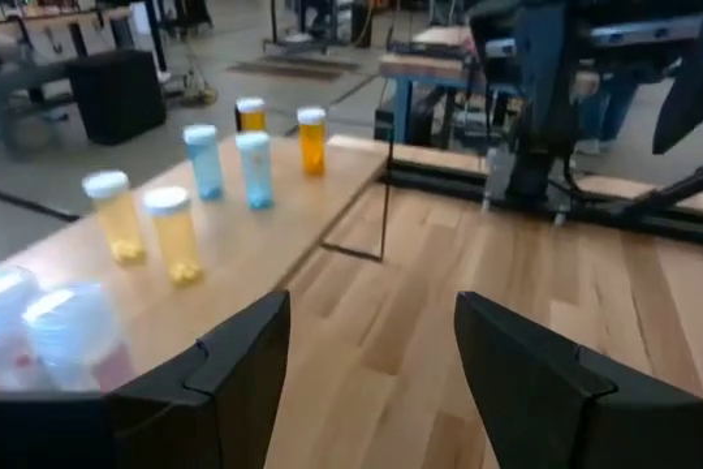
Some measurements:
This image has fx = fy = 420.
[INFO] viewer distance to the small bottle located at x=107, y=183: 278 millimeters.
[INFO] the small bottle located at x=107, y=183 len: 68 millimeters.
[INFO] the small bottle located at x=107, y=183 width: 24 millimeters.
